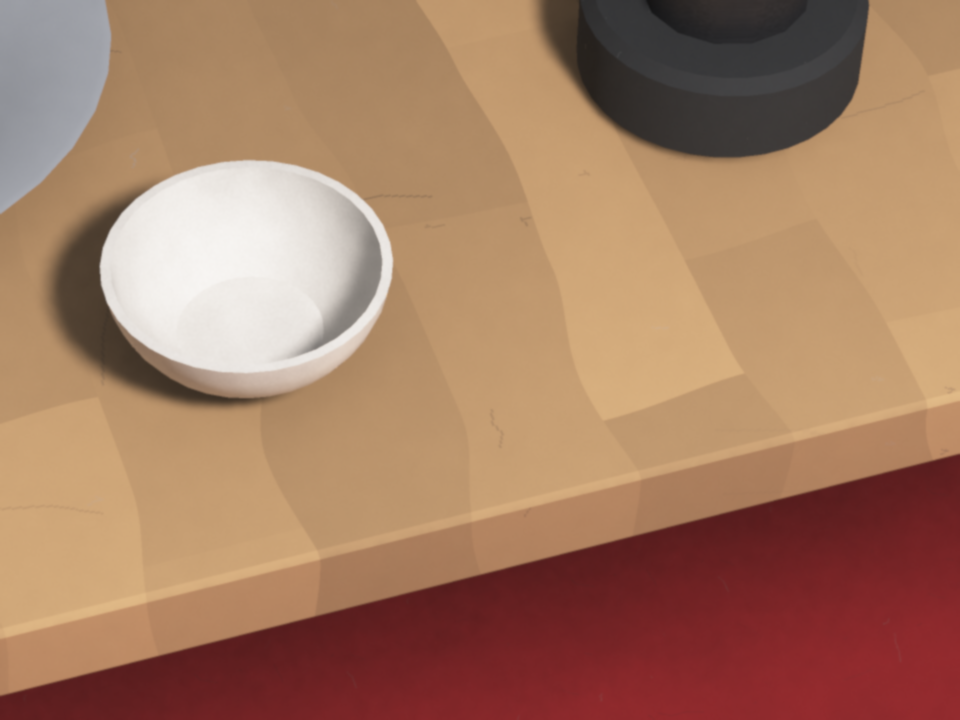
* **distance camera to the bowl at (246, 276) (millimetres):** 996
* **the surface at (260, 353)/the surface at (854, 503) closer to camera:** surface at (260, 353)
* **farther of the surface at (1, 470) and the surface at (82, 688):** surface at (82, 688)
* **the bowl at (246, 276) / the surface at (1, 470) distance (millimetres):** 102
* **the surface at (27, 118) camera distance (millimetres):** 1029
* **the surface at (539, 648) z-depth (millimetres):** 1715
